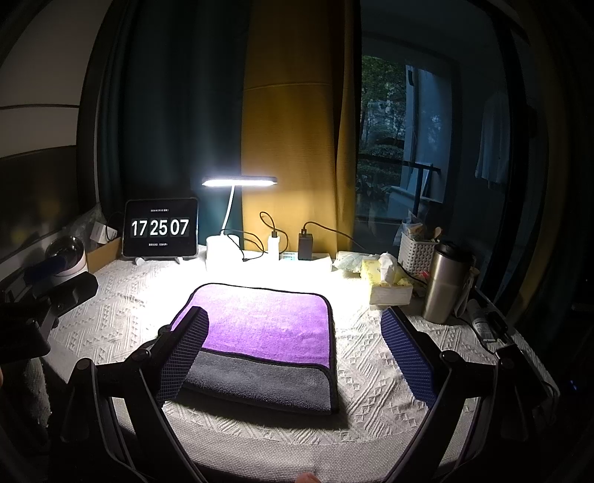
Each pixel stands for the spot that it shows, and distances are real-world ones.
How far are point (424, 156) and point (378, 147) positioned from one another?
52.5 cm

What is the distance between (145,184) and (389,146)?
7.126 ft

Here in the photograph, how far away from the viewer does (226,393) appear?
0.770 ft

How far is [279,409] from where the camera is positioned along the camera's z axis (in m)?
0.229

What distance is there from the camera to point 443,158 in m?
1.811

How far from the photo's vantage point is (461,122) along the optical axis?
1491 mm

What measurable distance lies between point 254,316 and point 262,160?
39.4 cm

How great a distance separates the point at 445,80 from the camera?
1.387 metres

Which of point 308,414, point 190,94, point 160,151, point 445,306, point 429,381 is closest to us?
point 429,381

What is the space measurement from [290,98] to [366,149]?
1.822 metres

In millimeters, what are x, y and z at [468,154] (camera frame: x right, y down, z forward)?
(1546, -779, 1486)

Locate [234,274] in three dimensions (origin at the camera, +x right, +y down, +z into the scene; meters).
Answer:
(-0.155, 0.081, 0.571)

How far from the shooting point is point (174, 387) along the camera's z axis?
0.068 metres

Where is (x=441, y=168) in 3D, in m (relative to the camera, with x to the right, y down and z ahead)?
(1.487, -0.745, 1.871)

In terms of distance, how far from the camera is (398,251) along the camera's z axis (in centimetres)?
65.6

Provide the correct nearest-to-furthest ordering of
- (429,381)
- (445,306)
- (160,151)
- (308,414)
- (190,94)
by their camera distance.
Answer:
(429,381), (308,414), (445,306), (190,94), (160,151)

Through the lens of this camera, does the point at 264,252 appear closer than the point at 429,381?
No

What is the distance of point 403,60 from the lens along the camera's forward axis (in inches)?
50.33

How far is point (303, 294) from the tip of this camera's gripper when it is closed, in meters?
0.383

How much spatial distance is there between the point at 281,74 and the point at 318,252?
0.513 m

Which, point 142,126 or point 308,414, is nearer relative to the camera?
point 308,414

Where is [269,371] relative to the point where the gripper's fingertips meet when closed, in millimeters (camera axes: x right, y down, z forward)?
(-37, 149, 162)

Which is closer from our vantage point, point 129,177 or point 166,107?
point 166,107

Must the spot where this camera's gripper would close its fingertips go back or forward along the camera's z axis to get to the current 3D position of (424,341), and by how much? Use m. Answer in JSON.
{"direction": "back", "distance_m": 0.051}

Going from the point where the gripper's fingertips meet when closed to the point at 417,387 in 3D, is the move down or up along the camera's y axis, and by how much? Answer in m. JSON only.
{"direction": "down", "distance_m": 0.021}

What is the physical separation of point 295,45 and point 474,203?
179.5 centimetres

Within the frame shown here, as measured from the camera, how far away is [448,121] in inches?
63.39
